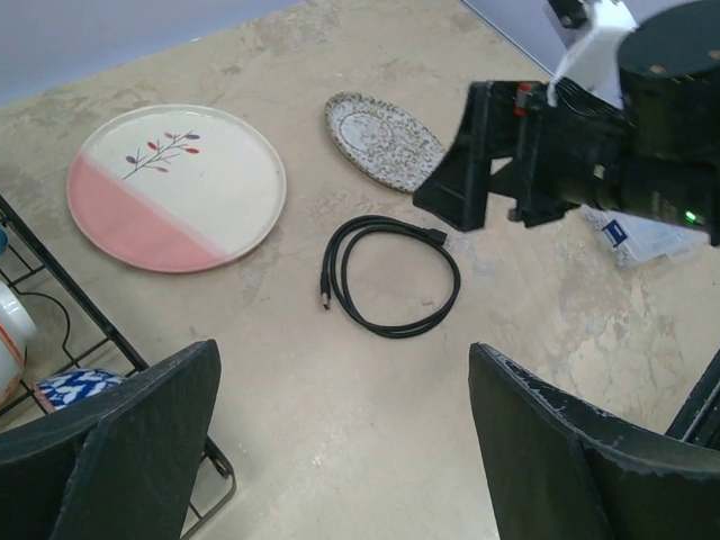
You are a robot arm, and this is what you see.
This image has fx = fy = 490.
Does the point at column 671, row 188 or the point at column 339, row 196 sit farther from the camera?
the point at column 339, row 196

Compute the depth of the point at column 114, row 258 in camera coordinates. Report lengths in centimeters.
45.1 cm

how about the point at column 468, row 298, is it farther than 30 cm from the camera
Return a boolean.
true

Report the depth value at the point at column 660, row 133. Report lengths in centimeters.
23.7 cm

What distance is there between the point at column 339, row 196 and the point at column 516, row 384 in centimeters?
45.3 cm

